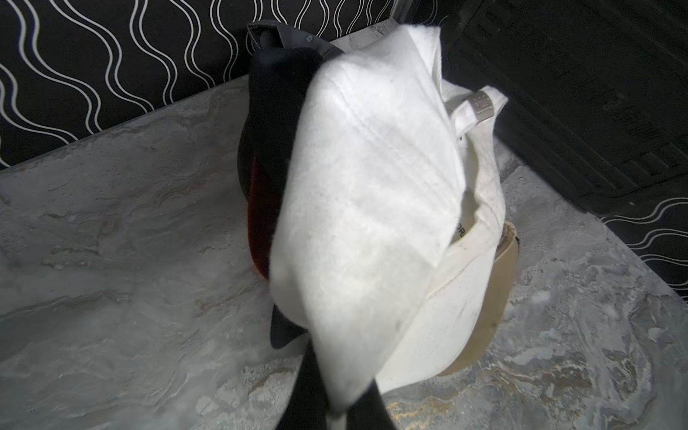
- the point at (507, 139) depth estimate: 15.9 inches.
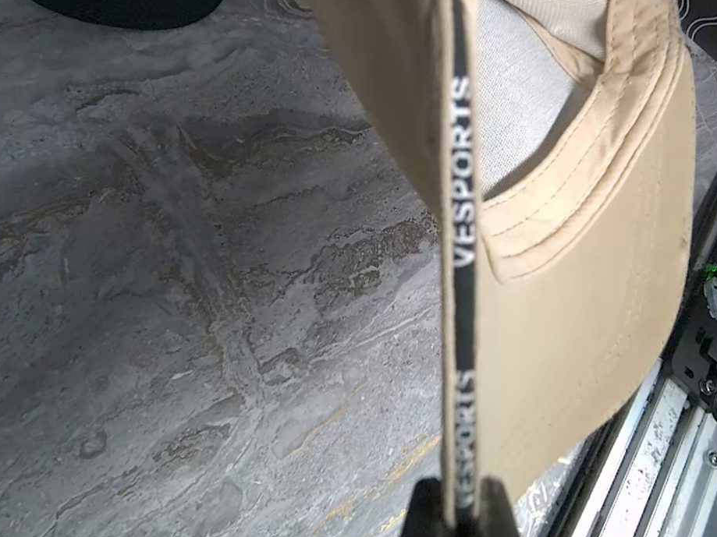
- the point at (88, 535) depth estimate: 12.9 inches.
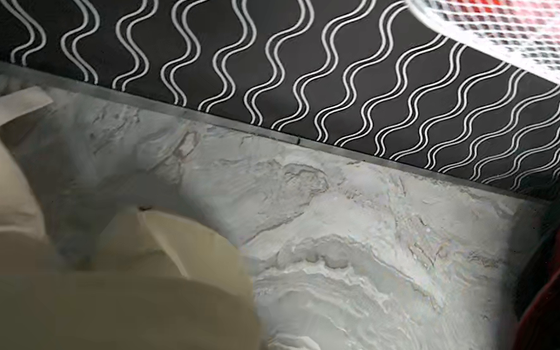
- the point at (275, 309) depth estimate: 16.6 inches.
